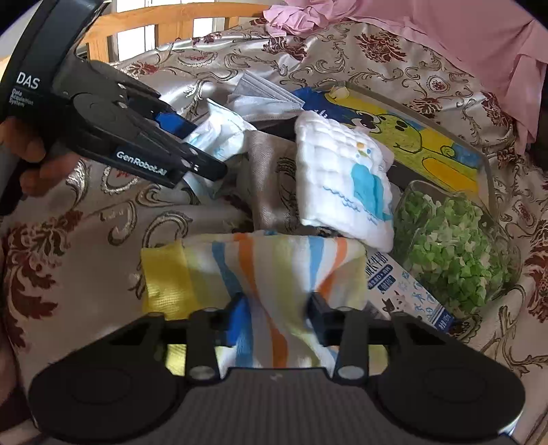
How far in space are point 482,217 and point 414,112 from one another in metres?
0.322

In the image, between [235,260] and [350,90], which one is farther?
[350,90]

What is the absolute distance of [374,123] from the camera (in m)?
0.419

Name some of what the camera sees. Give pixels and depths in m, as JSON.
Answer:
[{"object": "brown cloth", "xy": [271, 178], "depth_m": 0.184}, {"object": "printed carton", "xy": [408, 291], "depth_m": 0.183}]

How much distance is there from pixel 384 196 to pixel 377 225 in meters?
0.031

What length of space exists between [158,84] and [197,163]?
226 millimetres

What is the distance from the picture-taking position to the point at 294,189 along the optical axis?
186mm

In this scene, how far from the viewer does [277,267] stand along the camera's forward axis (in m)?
0.148

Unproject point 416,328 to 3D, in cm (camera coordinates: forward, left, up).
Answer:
(7.4, -4.8, -3.1)

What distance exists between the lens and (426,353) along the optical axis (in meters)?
0.057

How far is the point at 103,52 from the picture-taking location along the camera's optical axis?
1.126 ft

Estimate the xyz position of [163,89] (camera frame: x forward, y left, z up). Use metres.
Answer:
(0.283, 0.158, 0.206)

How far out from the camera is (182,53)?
363 mm

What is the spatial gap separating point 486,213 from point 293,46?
1.978 feet

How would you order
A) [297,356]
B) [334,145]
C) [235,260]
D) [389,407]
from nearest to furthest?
[389,407]
[297,356]
[235,260]
[334,145]

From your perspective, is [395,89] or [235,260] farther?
[395,89]

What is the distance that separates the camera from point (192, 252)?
6.41 inches

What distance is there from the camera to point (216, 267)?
162mm
